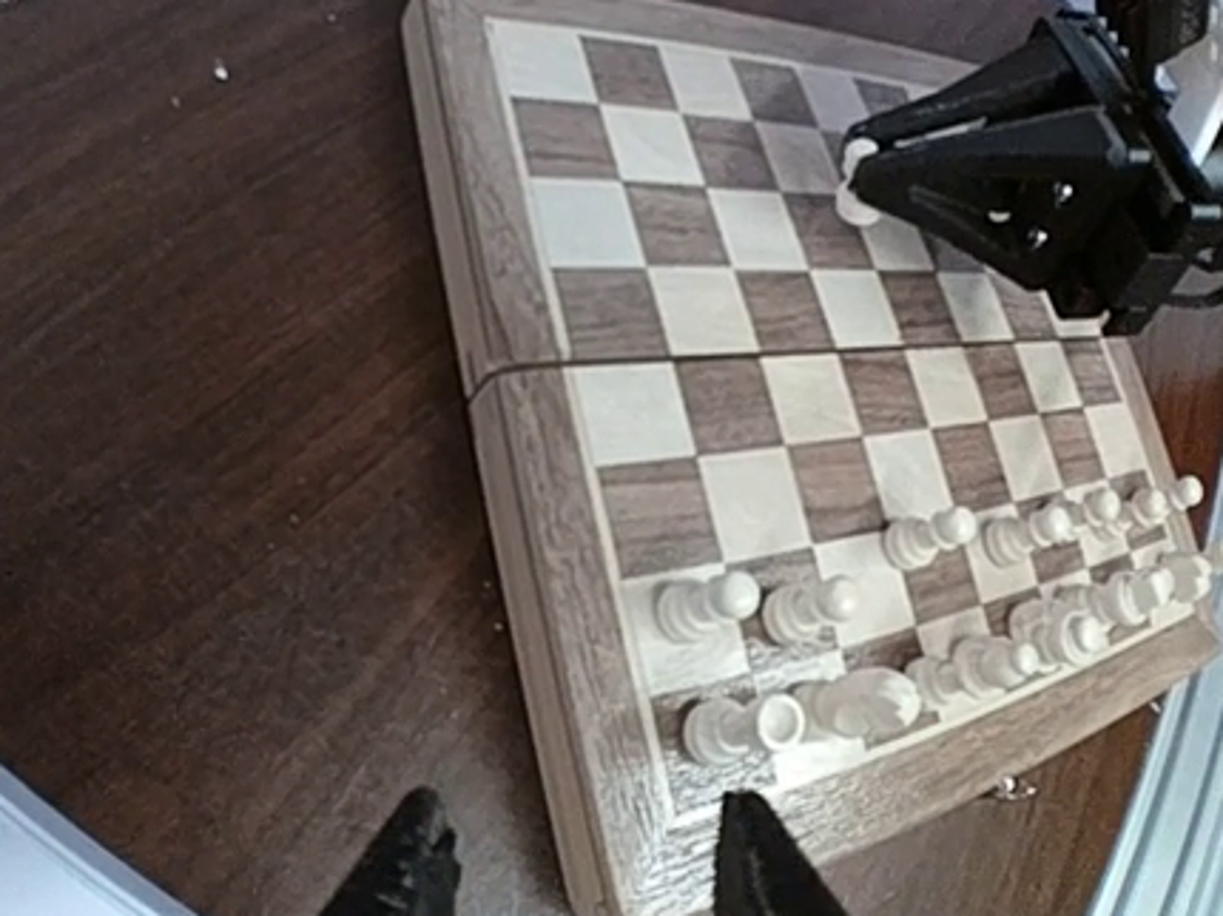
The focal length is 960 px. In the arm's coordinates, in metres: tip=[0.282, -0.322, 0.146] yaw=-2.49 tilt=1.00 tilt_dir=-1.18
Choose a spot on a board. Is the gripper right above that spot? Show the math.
Board: at (718, 379)
Going straight down, the gripper lands at: (365, 831)
Offset right in the picture: about 0.083 m
Offset up in the picture: about 0.124 m
Picture right, in the arm's axes = (cos(yaw), sin(yaw)) = (cos(-2.49), sin(-2.49)) = (-0.795, -0.606)
Picture up, in the arm's axes = (-sin(yaw), cos(yaw)) = (0.606, -0.795)
Move = offset right * picture right + offset up * picture up = 0.083 * (-0.795, -0.606) + 0.124 * (0.606, -0.795) = (0.009, -0.149) m
Goal = tip + move = (0.282, -0.322) + (0.009, -0.149) = (0.291, -0.471) m
Length of the move = sqrt(0.009^2 + (-0.149)^2) = 0.149 m
Lined up (within 0.02 m)? 0.149 >= 0.02, so no
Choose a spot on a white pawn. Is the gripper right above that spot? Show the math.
White pawn: at (695, 610)
Going straight down, the gripper lands at: (365, 831)
Offset right in the picture: about 0.066 m
Offset up in the picture: about 0.053 m
Picture right, in the arm's axes = (cos(yaw), sin(yaw)) = (cos(-2.49), sin(-2.49)) = (-0.795, -0.606)
Picture up, in the arm's axes = (-sin(yaw), cos(yaw)) = (0.606, -0.795)
Move = offset right * picture right + offset up * picture up = 0.066 * (-0.795, -0.606) + 0.053 * (0.606, -0.795) = (-0.020, -0.082) m
Goal = tip + move = (0.282, -0.322) + (-0.020, -0.082) = (0.262, -0.404) m
Length of the move = sqrt((-0.020)^2 + (-0.082)^2) = 0.084 m
Lined up (within 0.02 m)? 0.084 >= 0.02, so no
